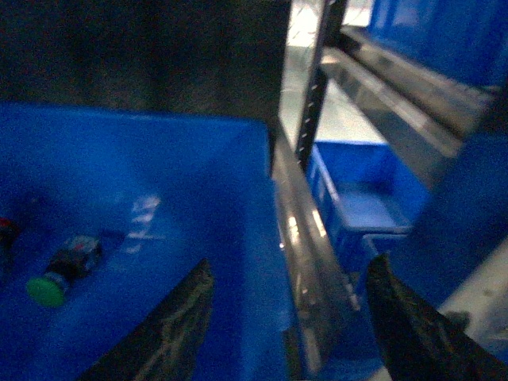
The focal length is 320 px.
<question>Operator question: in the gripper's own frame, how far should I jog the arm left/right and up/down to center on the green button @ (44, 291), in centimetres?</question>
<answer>left by 21.8 centimetres, down by 16.1 centimetres</answer>
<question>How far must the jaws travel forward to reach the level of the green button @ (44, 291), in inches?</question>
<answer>approx. 5.3 inches</answer>
